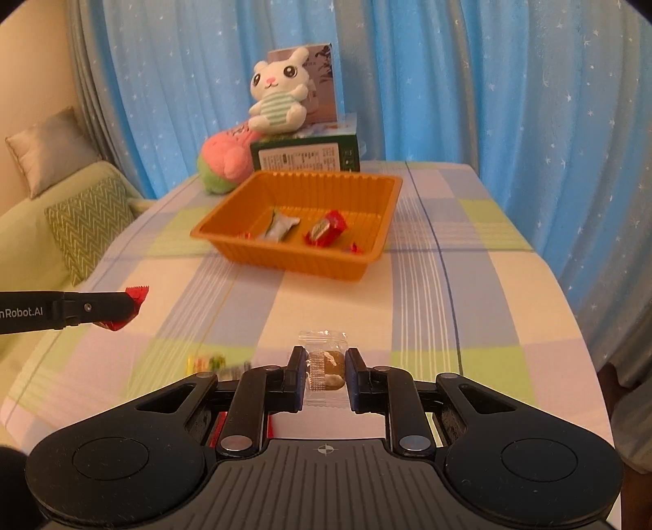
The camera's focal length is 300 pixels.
Estimate the distance from the camera to the pale green-and-white wrapper at (x=281, y=226). (Unit: m) Leave out the unit.
Answer: 0.465
Compare the pink plush at (x=224, y=161) with the plush rabbit at (x=277, y=102): which one is closer to the camera?
Answer: plush rabbit
Would the tablecloth at (x=468, y=285) be more than 0.2 m from the camera in this shot?
Answer: yes
How far is the green box at (x=306, y=157) from where the picture was taken in m? Leave out the unit.
Answer: 0.531
At what distance from the camera does the red-wrapped bar at (x=326, y=232) appear in m? Leave out the unit.
Answer: 0.425
How far into the scene is the spot at pixel (x=525, y=211), counting from the camera in m? Leave out the unit.
Answer: 0.739
